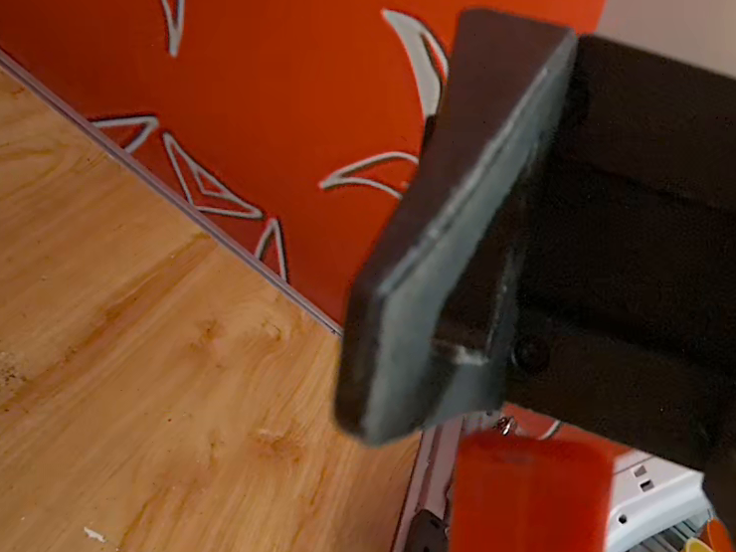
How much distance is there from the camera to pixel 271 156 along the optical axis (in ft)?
2.322

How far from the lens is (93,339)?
0.504 meters

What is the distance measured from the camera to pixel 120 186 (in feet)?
2.063

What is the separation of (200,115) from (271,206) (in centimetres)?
9.7

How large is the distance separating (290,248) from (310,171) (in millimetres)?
84

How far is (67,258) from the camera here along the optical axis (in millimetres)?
540

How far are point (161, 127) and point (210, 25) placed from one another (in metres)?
0.109

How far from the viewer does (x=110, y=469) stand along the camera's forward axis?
44.3cm

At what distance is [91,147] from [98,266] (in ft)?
0.419

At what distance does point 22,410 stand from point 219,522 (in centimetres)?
12.7

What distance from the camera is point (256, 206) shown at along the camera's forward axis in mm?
735

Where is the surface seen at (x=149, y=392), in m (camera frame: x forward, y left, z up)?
(0.499, 0.143, -0.078)

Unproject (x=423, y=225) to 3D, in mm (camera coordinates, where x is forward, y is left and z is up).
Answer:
(83, -7, 6)

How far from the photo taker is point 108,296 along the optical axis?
1.764 ft

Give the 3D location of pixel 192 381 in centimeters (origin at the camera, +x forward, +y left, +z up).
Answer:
(52.8, 12.2, -7.5)

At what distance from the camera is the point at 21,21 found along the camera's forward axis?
2.354 feet

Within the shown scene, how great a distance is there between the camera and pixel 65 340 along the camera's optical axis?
49.0cm
